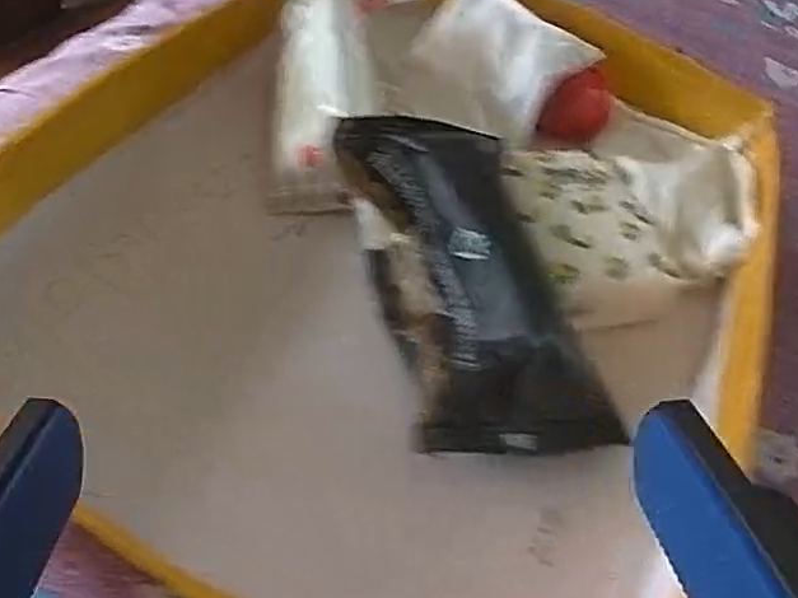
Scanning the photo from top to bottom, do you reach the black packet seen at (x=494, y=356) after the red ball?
yes
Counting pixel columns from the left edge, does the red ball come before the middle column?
no
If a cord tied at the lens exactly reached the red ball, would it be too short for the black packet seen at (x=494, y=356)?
no
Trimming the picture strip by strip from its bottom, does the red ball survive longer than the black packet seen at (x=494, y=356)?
yes
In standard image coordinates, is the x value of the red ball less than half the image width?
no
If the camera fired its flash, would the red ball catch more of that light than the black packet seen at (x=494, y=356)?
no
